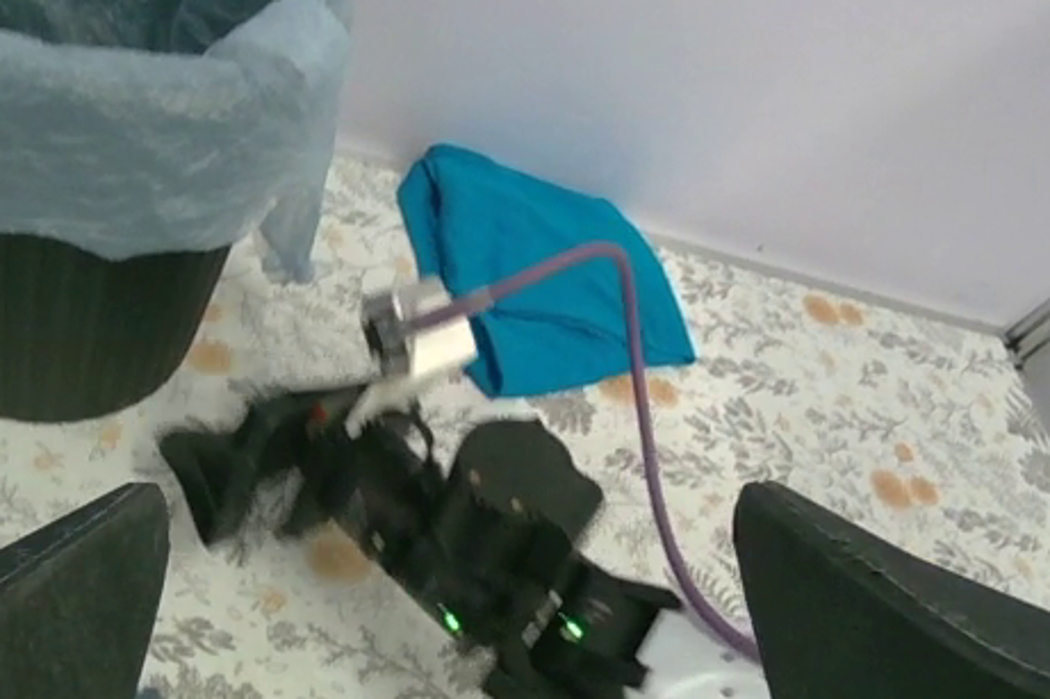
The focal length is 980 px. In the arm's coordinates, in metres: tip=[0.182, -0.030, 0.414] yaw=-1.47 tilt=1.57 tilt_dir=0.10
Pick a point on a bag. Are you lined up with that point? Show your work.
Bag: at (14, 96)
Where the gripper would land if it went straight down: below the image
Offset right in the image ≈ -0.122 m
Offset up in the image ≈ 0.222 m
Image right, in the arm's axes = (cos(yaw), sin(yaw)) = (cos(-1.47), sin(-1.47)) = (0.101, -0.995)
Image up, in the arm's axes = (-sin(yaw), cos(yaw)) = (0.995, 0.101)
Move = offset right · image right + offset up · image up = -0.122 · (0.101, -0.995) + 0.222 · (0.995, 0.101) = (0.209, 0.144) m
New position = tip + move = (0.182, -0.030) + (0.209, 0.144) = (0.391, 0.114) m
Length of the move = √(0.209² + 0.144²) = 0.254 m
Lined up (within 0.02 m)? 0.254 ≥ 0.02, so no
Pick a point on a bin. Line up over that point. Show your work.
Bin: at (60, 324)
Where the gripper would land if it went straight down: below the image
Offset right in the image ≈ -0.103 m
Offset up in the image ≈ 0.253 m
Image right, in the arm's axes = (cos(yaw), sin(yaw)) = (cos(-1.47), sin(-1.47)) = (0.101, -0.995)
Image up, in the arm's axes = (-sin(yaw), cos(yaw)) = (0.995, 0.101)
Move = offset right · image right + offset up · image up = -0.103 · (0.101, -0.995) + 0.253 · (0.995, 0.101) = (0.241, 0.128) m
New position = tip + move = (0.182, -0.030) + (0.241, 0.128) = (0.423, 0.098) m
Length of the move = √(0.241² + 0.128²) = 0.273 m
Already lined up (within 0.02 m)? 0.273 ≥ 0.02, so no
